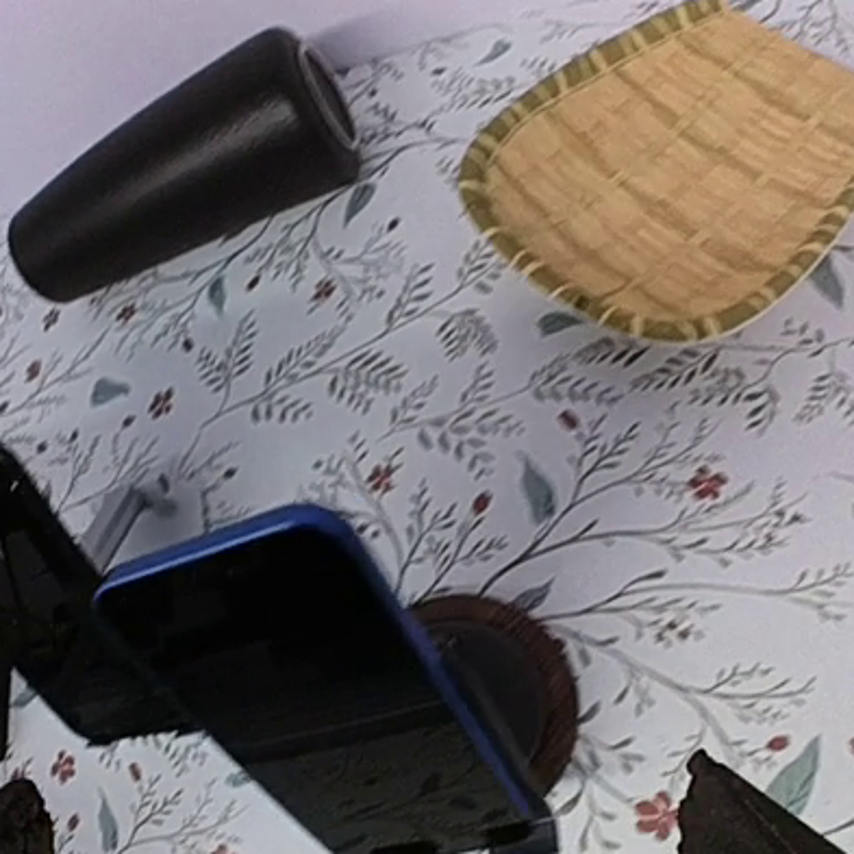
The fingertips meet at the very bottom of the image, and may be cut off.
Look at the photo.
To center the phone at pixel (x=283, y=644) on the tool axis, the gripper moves 1.8 cm left and 2.7 cm down.
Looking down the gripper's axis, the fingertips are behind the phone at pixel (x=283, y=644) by 7.2 cm.
